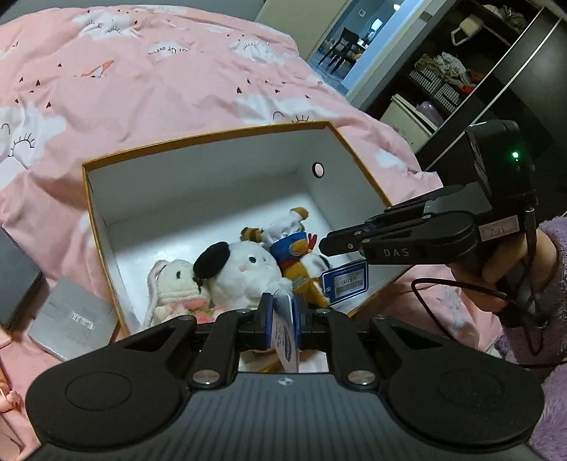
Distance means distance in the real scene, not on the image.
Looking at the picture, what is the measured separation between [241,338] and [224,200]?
0.280 meters

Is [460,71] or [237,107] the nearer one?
[237,107]

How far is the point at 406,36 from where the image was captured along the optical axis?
1.531 metres

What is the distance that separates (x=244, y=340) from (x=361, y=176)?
10.91 inches

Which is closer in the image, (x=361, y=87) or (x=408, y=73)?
(x=408, y=73)

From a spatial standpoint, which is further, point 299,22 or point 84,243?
point 299,22

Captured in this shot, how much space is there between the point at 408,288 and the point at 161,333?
0.308 m

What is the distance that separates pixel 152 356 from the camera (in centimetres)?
6.5

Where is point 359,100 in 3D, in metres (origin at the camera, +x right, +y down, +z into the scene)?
(0.652, -1.220, 2.062)

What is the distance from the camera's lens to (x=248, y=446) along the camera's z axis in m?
0.039

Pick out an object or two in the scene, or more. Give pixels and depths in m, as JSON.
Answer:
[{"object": "rabbit", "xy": [174, 280], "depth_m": 0.233}]

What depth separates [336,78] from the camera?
3480 millimetres

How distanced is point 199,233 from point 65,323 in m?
0.194

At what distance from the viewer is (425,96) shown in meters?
1.768

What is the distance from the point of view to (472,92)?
1.366 metres

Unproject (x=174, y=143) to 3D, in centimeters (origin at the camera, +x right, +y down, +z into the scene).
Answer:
(-10.5, -9.1, 22.6)

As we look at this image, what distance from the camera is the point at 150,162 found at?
0.229 metres

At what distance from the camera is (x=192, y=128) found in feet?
1.104
